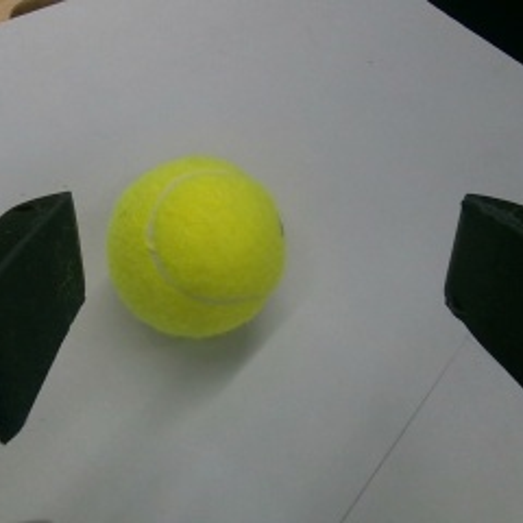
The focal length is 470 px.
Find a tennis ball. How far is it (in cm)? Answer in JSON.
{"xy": [195, 229], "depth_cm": 15.0}
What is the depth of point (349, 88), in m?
0.30
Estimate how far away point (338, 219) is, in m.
0.24
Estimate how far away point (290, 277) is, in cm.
22.0
